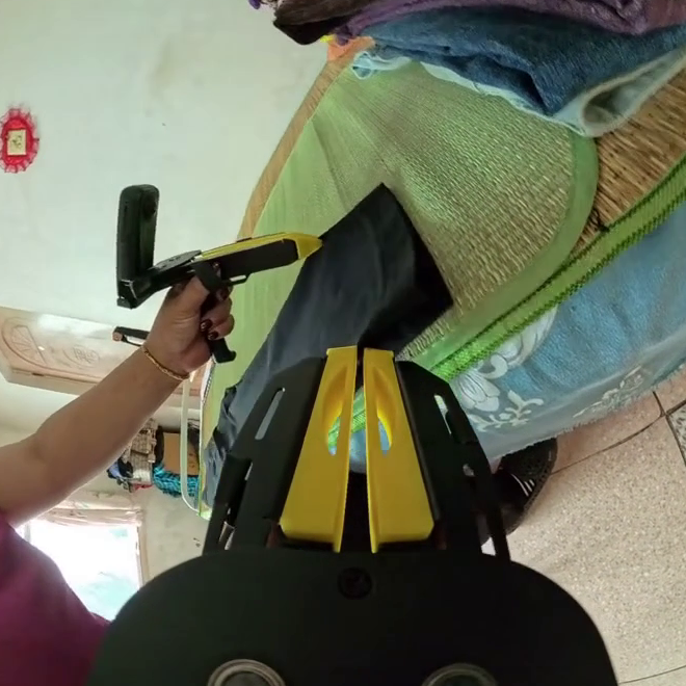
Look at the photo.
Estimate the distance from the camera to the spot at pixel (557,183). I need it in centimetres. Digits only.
21.7
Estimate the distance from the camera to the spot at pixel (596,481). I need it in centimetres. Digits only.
73.5
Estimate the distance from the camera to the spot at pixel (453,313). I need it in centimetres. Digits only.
31.9
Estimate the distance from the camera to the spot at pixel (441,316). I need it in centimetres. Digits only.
33.6
